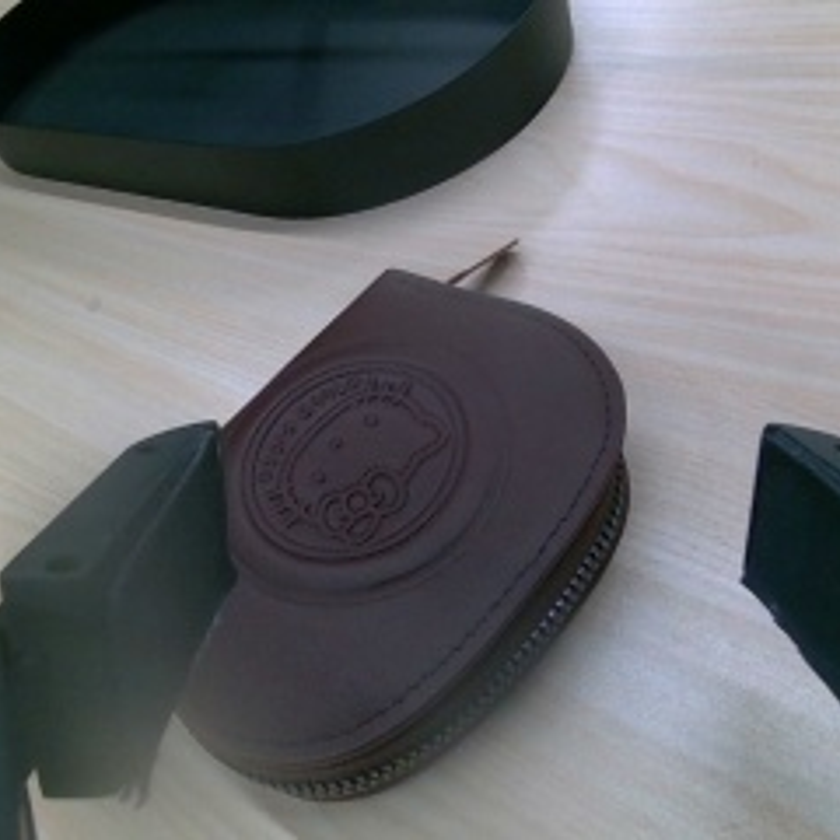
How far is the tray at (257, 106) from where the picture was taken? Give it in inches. That's 11.9 in.
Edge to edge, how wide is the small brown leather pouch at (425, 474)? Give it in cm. My estimate is 10.5 cm.
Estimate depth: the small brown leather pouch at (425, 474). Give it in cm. About 14.9 cm from the camera.
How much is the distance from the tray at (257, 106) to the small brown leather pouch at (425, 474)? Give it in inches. Estimated: 8.5 in.
